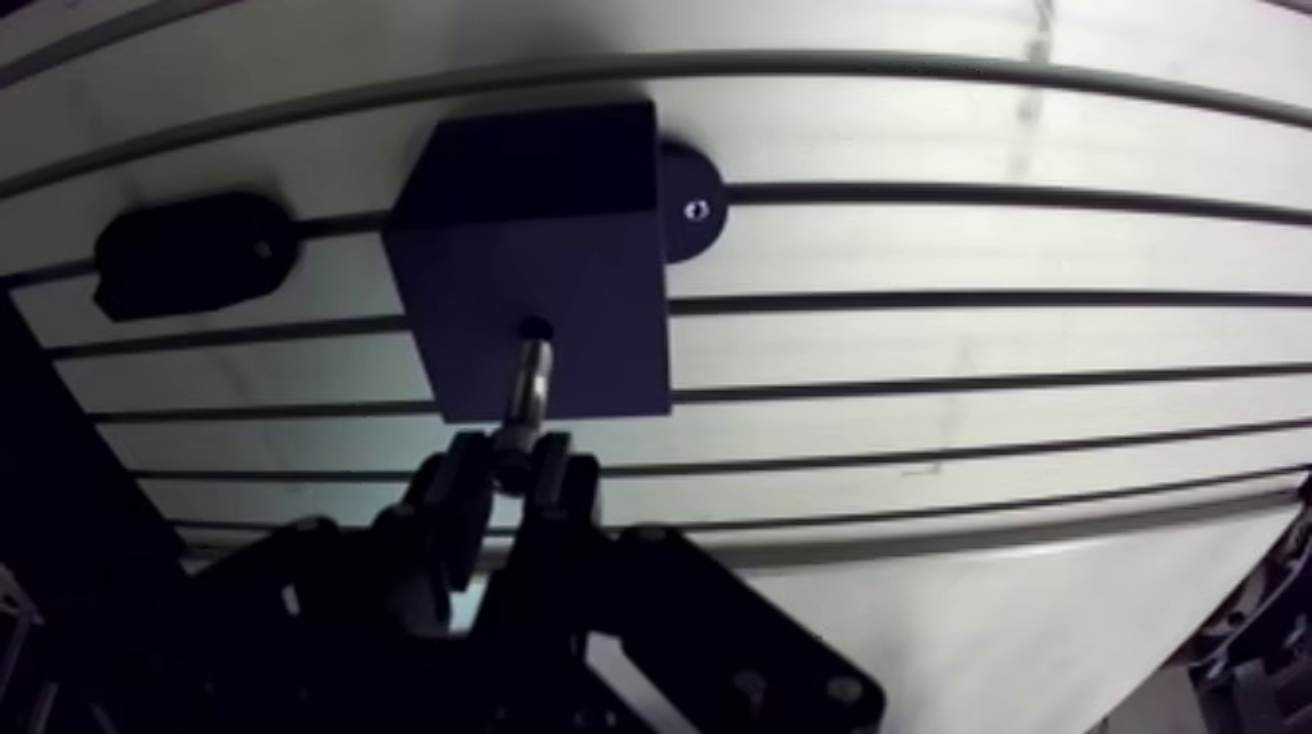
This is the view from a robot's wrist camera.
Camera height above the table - 23.0 cm
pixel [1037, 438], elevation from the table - 0.0 cm
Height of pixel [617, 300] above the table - 7.0 cm
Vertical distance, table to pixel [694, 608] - 17.5 cm
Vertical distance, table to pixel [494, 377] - 7.1 cm
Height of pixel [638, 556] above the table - 16.2 cm
